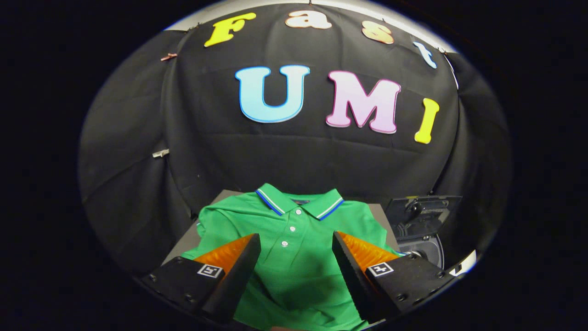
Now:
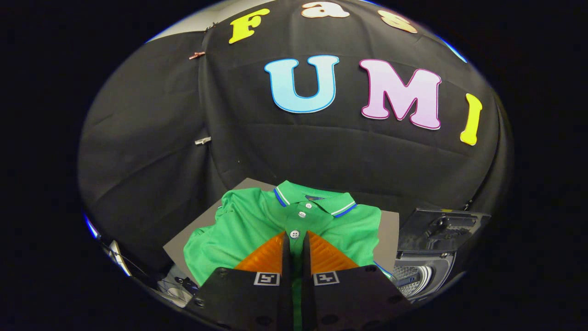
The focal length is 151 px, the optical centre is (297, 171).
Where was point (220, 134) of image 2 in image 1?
[179, 145]
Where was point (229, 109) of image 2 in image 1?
[191, 117]
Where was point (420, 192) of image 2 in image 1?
[383, 190]
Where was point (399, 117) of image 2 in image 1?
[360, 124]
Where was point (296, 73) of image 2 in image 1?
[267, 82]
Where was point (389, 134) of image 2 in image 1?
[350, 139]
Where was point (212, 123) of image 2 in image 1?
[171, 133]
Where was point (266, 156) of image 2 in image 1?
[228, 168]
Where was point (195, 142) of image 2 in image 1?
[152, 155]
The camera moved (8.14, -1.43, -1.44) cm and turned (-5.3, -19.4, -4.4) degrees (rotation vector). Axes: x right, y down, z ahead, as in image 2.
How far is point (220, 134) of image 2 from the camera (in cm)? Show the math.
In image 1: (179, 145)
Lens distortion: too large to triangulate
Depth by eye ≈ 82.9 cm
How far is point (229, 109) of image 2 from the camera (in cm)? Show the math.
In image 1: (191, 117)
Lens distortion: too large to triangulate
Depth by eye ≈ 73.5 cm
